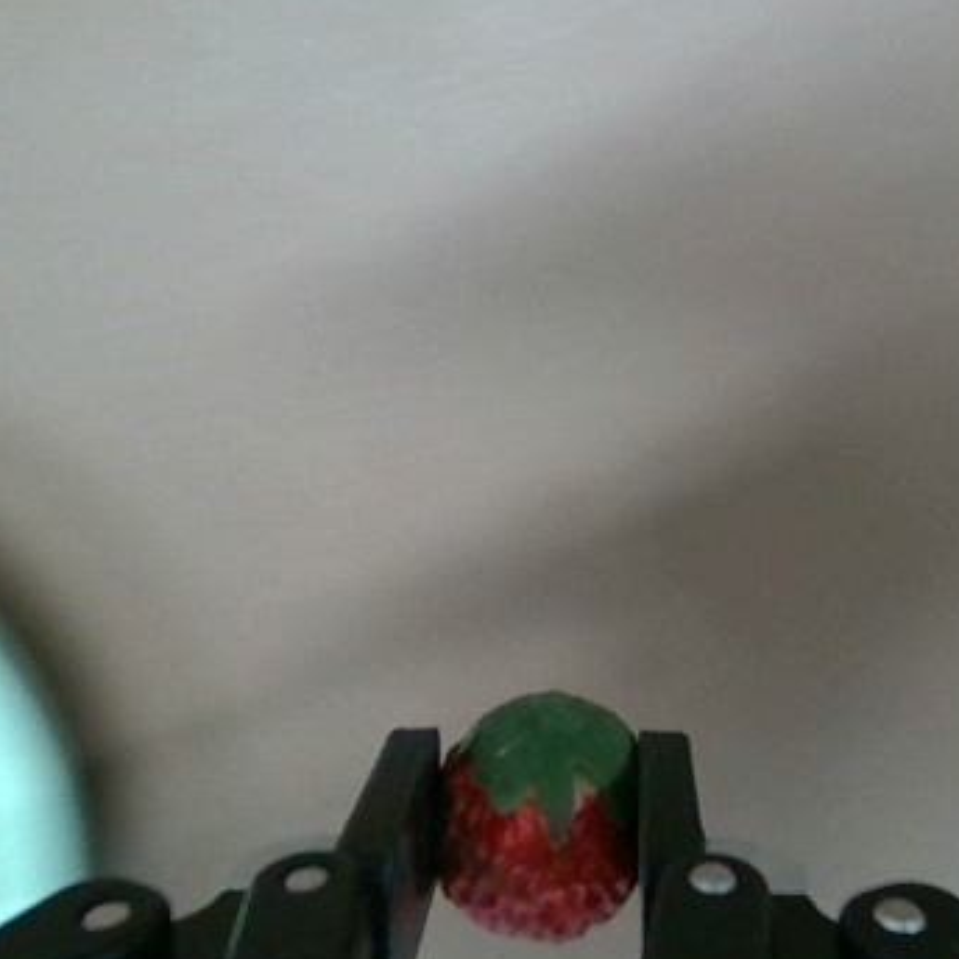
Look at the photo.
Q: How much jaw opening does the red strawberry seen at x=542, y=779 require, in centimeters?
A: 2.5 centimeters
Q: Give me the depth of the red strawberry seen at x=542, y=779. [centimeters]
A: 13.7 centimeters
